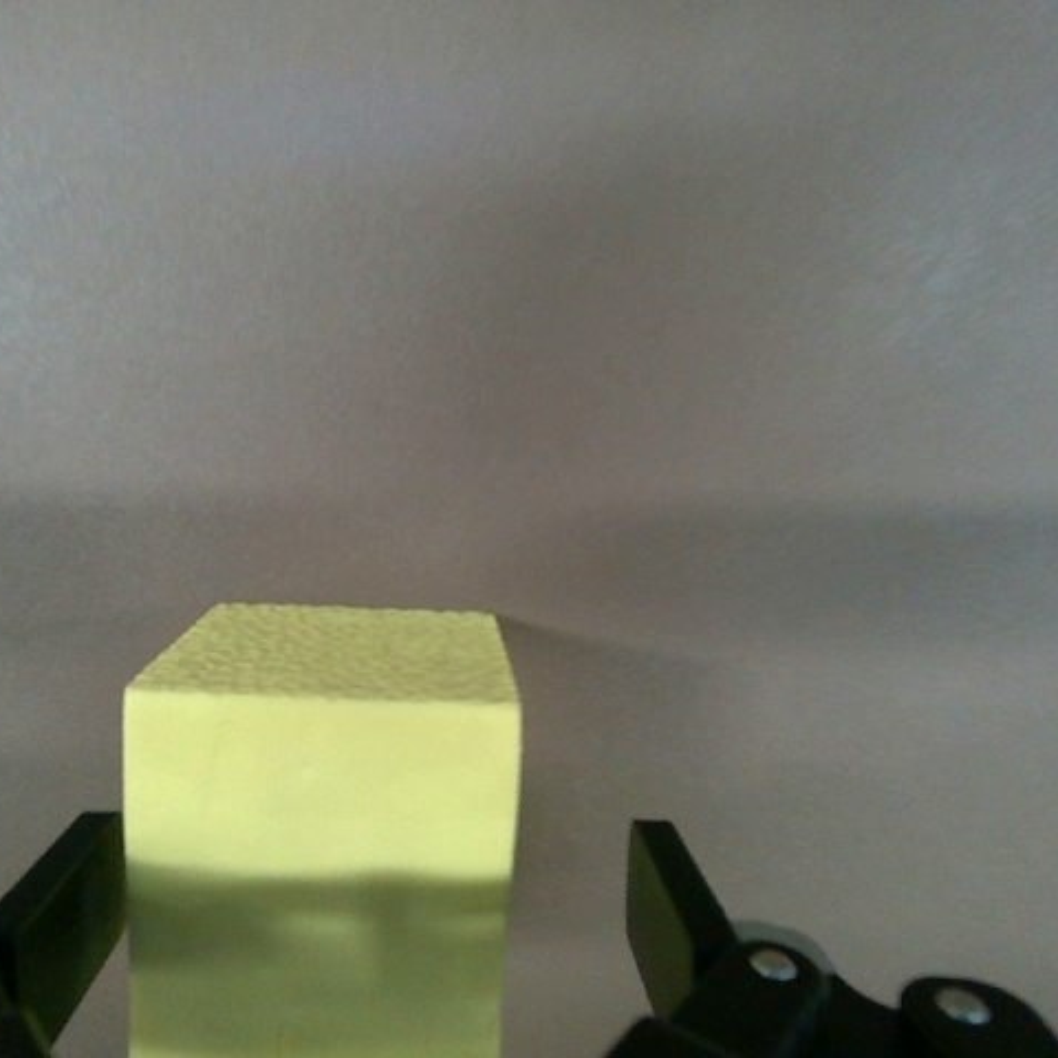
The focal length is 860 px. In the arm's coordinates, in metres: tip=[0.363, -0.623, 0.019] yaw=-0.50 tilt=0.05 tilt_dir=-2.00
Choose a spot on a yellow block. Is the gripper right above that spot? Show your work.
Yellow block: at (325, 750)
Where the gripper would land: (378, 861)
Offset right in the picture ≈ -0.005 m
Offset up in the picture ≈ 0.036 m
Picture right, in the arm's axes = (cos(yaw), sin(yaw)) = (cos(-0.50), sin(-0.50)) = (0.878, -0.479)
Picture up, in the arm's axes = (-sin(yaw), cos(yaw)) = (0.479, 0.878)
Move = offset right × picture right + offset up × picture up = -0.005 × (0.878, -0.479) + 0.036 × (0.479, 0.878) = (0.013, 0.034) m
Target = tip + move = (0.363, -0.623) + (0.013, 0.034) = (0.376, -0.589) m
Length of the move = √(0.013² + 0.034²) = 0.036 m
Lined up (within 0.02 m)? 0.036 ≥ 0.02, so no
